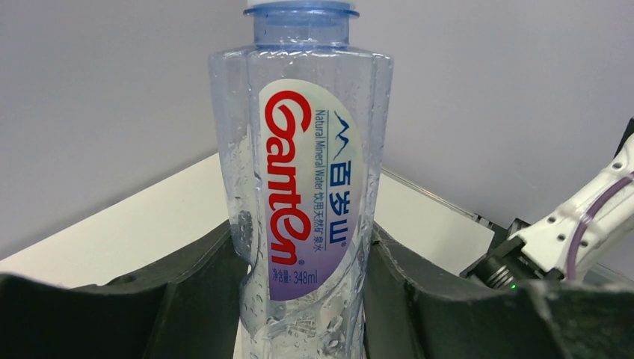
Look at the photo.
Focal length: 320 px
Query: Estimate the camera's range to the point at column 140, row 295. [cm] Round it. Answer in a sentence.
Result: The depth of the point at column 140, row 295 is 6 cm.
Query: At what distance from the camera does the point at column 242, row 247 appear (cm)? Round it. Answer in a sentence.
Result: Measured from the camera, the point at column 242, row 247 is 11 cm away.
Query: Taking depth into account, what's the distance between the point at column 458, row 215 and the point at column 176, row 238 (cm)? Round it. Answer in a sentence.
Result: Going straight from the point at column 458, row 215 to the point at column 176, row 238 covers 68 cm.
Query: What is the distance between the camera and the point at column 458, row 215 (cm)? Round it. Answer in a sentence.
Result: From the viewpoint of this photo, the point at column 458, row 215 is 83 cm away.
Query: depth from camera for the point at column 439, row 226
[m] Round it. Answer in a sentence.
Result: The point at column 439, row 226 appears at a camera distance of 0.79 m.
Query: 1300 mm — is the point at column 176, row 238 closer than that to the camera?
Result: Yes.
